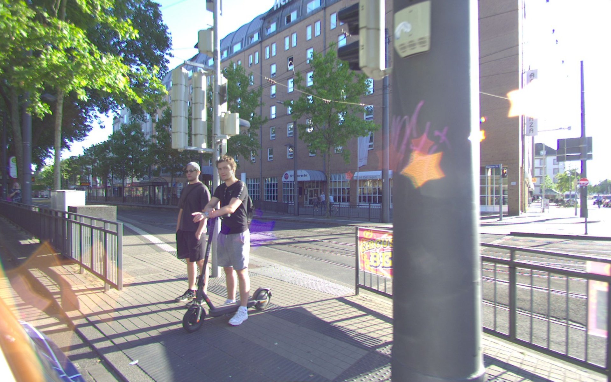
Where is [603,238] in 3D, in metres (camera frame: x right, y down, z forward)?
(10.20, 1.59, 10.70)

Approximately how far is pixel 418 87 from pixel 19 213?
14.3m

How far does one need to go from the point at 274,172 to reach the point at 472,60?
41013 millimetres

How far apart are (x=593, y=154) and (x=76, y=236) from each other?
105ft

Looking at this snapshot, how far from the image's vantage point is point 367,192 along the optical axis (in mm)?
32800

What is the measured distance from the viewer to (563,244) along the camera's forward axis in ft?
31.3

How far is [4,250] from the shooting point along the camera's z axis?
7917 millimetres

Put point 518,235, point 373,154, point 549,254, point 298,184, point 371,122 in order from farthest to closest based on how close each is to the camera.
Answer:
point 298,184, point 373,154, point 371,122, point 518,235, point 549,254

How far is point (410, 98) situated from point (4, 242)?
37.2 feet

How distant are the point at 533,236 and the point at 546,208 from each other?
23.8 metres

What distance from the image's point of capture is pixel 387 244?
959 centimetres

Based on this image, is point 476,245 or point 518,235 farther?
point 518,235

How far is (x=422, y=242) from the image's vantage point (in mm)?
10157

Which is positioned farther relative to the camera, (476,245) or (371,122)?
(371,122)

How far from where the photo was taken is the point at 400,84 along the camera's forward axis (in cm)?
184

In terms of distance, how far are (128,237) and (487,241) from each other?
37.5 feet

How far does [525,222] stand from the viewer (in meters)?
18.9

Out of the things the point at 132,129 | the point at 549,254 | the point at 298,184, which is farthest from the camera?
the point at 132,129

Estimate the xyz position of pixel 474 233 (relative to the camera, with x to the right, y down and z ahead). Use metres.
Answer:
(6.57, 1.60, 12.04)

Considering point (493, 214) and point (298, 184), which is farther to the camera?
point (298, 184)

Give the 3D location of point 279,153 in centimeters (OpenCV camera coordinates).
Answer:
(-277, -464, 4181)

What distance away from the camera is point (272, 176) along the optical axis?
42709mm

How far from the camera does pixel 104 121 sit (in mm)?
31271
